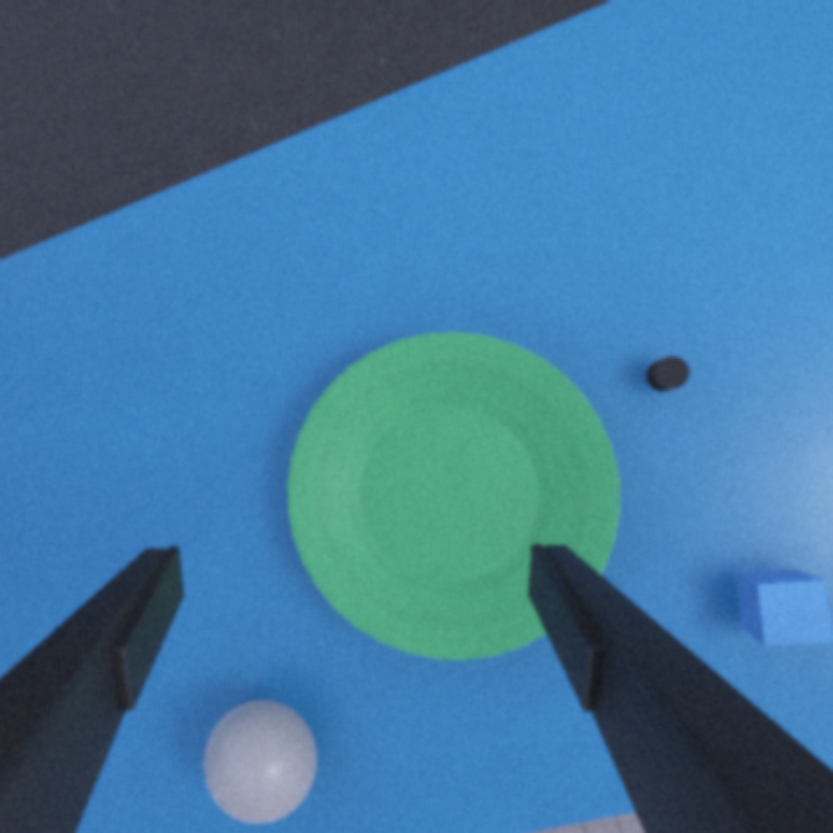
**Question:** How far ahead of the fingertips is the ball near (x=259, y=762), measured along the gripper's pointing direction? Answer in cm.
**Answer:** 11.8 cm.

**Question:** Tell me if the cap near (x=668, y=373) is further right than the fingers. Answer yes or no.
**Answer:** Yes.

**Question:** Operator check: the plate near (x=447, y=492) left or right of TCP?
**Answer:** Right.

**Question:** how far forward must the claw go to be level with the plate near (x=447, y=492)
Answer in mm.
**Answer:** 189 mm.

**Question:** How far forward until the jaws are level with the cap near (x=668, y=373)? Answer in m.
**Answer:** 0.177 m.

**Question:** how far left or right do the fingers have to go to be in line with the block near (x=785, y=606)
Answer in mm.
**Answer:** 191 mm right.

